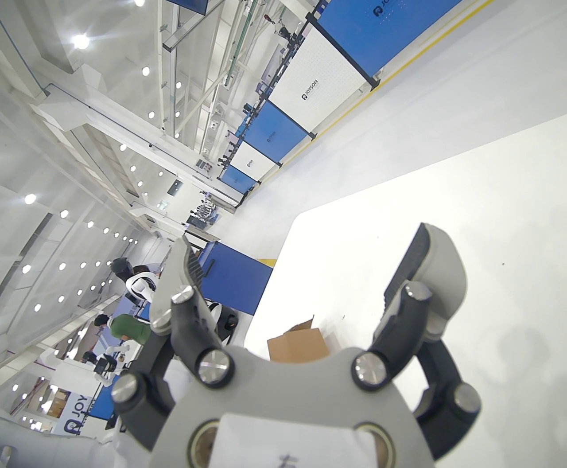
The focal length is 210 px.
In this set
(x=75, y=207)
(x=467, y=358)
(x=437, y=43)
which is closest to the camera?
(x=467, y=358)

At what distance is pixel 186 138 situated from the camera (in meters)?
5.947

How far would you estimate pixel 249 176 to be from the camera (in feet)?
18.879

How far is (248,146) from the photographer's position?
16.029 feet

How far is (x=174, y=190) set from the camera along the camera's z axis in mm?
5901

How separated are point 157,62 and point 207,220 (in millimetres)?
3786

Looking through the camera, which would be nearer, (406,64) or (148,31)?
(406,64)

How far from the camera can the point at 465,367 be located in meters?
0.272

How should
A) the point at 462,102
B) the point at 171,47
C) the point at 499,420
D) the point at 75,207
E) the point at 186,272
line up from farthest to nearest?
the point at 75,207, the point at 171,47, the point at 462,102, the point at 499,420, the point at 186,272

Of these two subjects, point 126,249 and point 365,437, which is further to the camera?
point 126,249

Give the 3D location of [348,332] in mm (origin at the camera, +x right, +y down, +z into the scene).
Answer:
(128, 233, 452)

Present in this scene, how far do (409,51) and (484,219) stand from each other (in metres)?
3.256

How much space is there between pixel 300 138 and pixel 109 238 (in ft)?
19.896

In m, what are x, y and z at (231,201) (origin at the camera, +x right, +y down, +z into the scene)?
(-1.493, -0.576, 5.667)

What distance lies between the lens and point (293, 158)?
442.5 centimetres

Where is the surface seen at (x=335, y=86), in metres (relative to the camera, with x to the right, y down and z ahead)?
(0.675, -1.989, 3.082)

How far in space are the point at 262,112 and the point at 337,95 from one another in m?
1.489

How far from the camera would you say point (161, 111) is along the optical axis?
4.966 meters

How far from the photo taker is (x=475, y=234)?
353 mm

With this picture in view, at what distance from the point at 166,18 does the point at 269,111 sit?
266.2 centimetres

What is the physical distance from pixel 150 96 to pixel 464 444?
6482mm

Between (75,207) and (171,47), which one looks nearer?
(171,47)

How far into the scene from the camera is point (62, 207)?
418.3 centimetres
